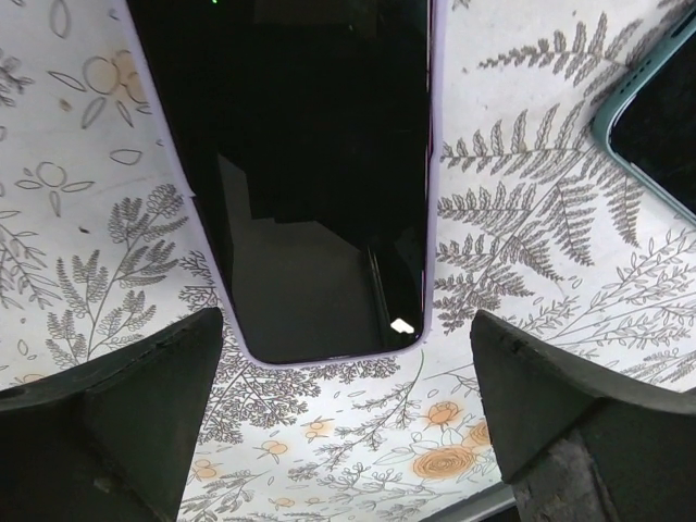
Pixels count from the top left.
Tell me the distance between the camera and the point at x=396, y=64. A rough figure will do. Answer: 11 cm
how far away is the point at x=306, y=440 from the camera in this shot
A rough figure will do. Answer: 23 cm
Range to the point at x=335, y=484? A rough figure will do. Answer: 27 cm
Which is nearer in depth, the point at x=414, y=338 or the point at x=261, y=277? Answer: the point at x=261, y=277
Report the point-to-point distance between the point at x=261, y=277 and the point at x=324, y=266. A rough figure will do. Answer: 2 cm
Is the point at x=71, y=424 less than 10 cm away from where the picture was taken? True or false? Answer: true
How far do you reckon the point at x=396, y=64 is from the point at x=306, y=440? A rough figure will do. Answer: 20 cm
